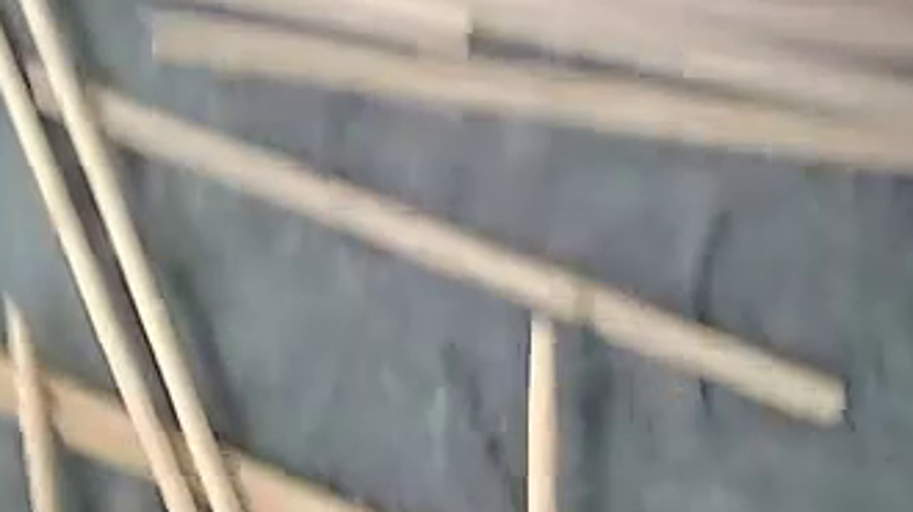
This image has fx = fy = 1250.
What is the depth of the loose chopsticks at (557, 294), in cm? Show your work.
Real size ≈ 17.1 cm
Endpoints: (103, 112), (845, 409)
Size in the image = √((845 − 103)² + (409 − 112)²) = 799 px
Distance = focal length × real size ÷ size in the image = 1250 × 17.1 ÷ 799 = 26.8 cm
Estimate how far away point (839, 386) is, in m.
0.234
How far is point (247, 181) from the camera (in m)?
0.277
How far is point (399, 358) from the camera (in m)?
0.264
